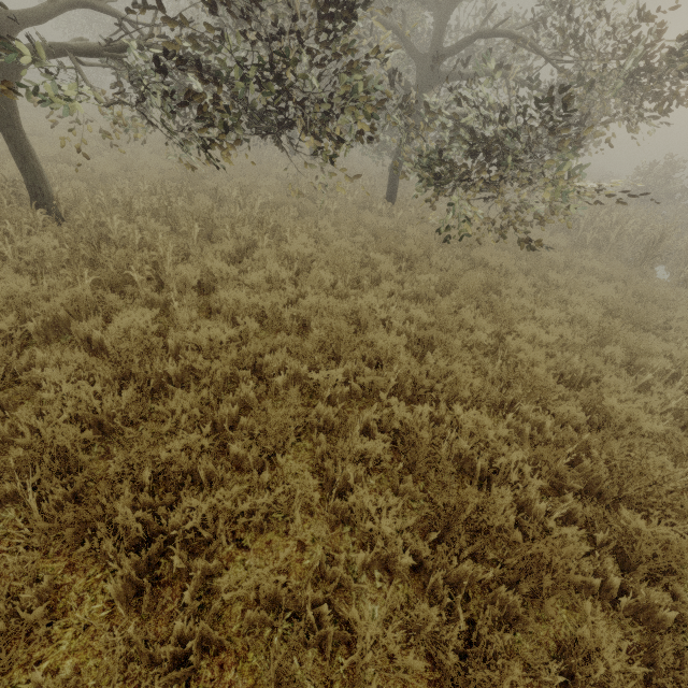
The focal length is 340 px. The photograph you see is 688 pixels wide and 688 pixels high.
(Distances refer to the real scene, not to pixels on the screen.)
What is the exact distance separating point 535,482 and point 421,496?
113 cm

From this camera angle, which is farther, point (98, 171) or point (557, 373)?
point (98, 171)

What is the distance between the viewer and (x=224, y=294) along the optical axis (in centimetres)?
521

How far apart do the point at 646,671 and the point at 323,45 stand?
7.57 metres

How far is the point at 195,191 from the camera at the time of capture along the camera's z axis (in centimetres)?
955

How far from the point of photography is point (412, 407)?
470 centimetres

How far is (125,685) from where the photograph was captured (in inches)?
86.0

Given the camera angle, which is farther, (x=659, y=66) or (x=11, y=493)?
(x=659, y=66)

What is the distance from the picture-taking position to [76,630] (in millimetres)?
2334

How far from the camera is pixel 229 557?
2865 millimetres

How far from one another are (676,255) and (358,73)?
1468 centimetres

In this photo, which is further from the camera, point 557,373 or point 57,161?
point 57,161

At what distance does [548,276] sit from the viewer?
9242 mm

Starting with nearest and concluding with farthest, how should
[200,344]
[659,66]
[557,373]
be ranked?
1. [200,344]
2. [557,373]
3. [659,66]

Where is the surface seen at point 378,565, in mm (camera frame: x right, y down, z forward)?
(299, 1898, 2941)

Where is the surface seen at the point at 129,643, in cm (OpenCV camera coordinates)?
(-146, 203, 234)

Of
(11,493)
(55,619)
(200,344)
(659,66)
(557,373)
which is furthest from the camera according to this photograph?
(659,66)

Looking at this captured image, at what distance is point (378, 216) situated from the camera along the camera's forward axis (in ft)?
36.7

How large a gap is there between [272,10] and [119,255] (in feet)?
20.5

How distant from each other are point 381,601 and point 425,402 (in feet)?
8.19

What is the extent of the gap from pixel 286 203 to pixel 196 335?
723 centimetres

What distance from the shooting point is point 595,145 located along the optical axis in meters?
12.0

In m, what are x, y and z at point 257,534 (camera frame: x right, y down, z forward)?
(-0.77, 1.69, 3.04)
